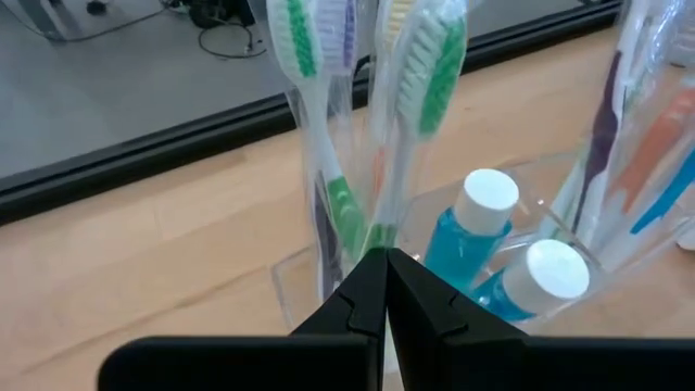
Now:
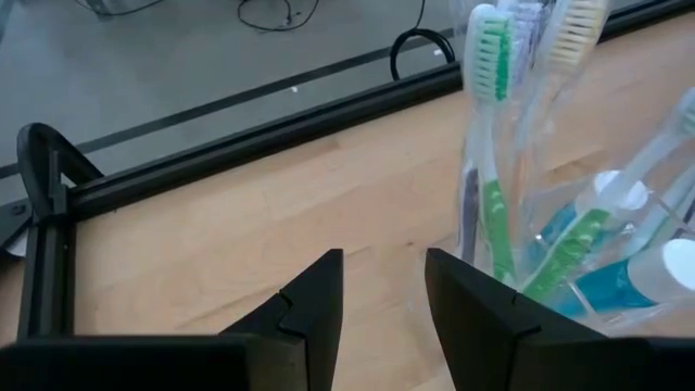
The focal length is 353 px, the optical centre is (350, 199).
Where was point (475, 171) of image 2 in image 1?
[320, 169]
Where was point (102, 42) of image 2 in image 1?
[54, 68]
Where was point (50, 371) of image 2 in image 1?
on the gripper
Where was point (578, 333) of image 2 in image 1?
on the gripper
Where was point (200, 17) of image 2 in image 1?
[160, 44]
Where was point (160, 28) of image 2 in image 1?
[117, 54]
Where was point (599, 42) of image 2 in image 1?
[516, 56]
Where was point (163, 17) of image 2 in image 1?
[121, 44]
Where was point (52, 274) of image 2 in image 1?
out of view
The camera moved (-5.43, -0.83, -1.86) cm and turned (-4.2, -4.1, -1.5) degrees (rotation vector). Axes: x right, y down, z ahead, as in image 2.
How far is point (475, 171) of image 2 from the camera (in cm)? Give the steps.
Same point in image 1: (320, 169)
Lens distortion: small
Without the rotation = (320, 169) rotated by (4.2, 4.1, 1.5) degrees = (346, 142)
Disparity in x = 346 - 475 = -129 px
Pixels from centre = 346 - 350 = -4 px
Depth = (focal length * move right - pixels from centre * move ahead) / disparity = (353 * (-5.43) - (-4) * (-1.86)) / (-129) = (-1916.79 - 7.44) / (-129) = -1924.23 / (-129) = 14.9 cm
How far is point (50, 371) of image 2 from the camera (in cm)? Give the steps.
Same point in image 1: it moves with the camera, so can't triangulate
Estimated depth ≈ 3.6 cm
